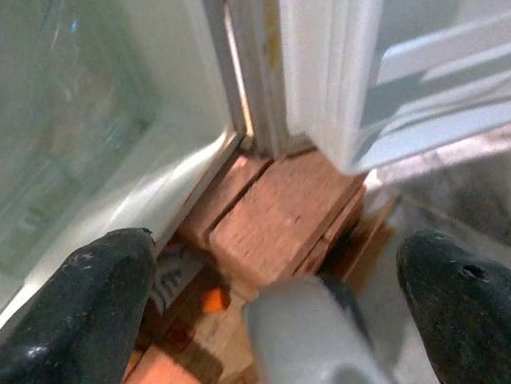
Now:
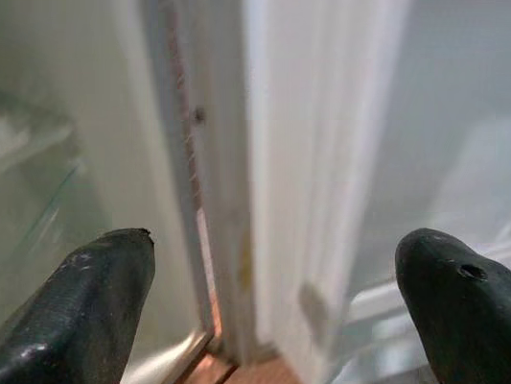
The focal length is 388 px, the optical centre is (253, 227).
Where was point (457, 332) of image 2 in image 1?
on the gripper
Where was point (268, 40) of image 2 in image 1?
out of view
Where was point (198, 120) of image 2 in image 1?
out of view
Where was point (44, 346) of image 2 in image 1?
on the gripper
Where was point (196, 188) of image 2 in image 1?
out of view
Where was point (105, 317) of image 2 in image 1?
on the gripper
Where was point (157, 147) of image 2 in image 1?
out of view
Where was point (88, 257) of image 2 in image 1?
on the gripper
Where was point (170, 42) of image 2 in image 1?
out of view
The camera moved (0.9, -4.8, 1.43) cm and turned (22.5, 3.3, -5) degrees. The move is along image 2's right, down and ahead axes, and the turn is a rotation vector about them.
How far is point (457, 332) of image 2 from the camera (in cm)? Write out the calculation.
In image 1: it moves with the camera, so can't triangulate
Depth by eye ~ 7.4 cm
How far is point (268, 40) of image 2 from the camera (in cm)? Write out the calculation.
In image 1: out of view, so can't triangulate
Depth by eye ~ 15.3 cm
